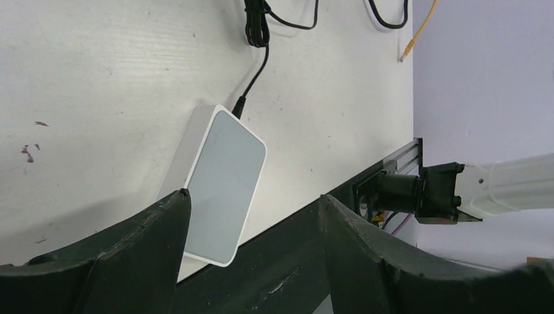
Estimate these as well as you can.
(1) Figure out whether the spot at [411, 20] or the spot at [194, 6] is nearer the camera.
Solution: the spot at [194, 6]
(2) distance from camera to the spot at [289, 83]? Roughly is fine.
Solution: 0.34 m
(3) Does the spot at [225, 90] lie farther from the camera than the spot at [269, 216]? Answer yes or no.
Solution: no
